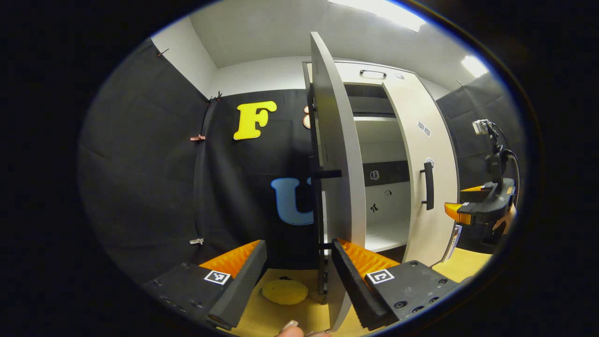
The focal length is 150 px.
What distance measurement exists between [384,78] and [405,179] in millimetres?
540

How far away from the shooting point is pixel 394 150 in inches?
24.98

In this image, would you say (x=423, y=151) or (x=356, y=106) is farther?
(x=356, y=106)

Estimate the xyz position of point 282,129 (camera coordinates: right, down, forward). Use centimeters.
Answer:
(-9.6, -29.4, 89.2)

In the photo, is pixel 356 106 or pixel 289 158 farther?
pixel 289 158

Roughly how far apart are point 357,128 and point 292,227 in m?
0.670

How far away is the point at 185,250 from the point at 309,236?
70.6 cm

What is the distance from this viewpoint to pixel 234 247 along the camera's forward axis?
0.708 m

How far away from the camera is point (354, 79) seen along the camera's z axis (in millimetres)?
414

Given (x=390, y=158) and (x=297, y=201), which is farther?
(x=297, y=201)

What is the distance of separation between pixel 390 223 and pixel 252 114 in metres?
1.060

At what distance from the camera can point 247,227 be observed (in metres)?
0.760

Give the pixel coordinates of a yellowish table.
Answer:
[468, 265]

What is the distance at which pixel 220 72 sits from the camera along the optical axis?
1.119 m

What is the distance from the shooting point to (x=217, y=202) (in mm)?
738

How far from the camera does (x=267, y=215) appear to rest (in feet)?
2.625

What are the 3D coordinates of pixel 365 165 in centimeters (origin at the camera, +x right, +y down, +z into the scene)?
(31.0, -3.0, 64.0)

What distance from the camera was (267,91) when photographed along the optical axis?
954 mm
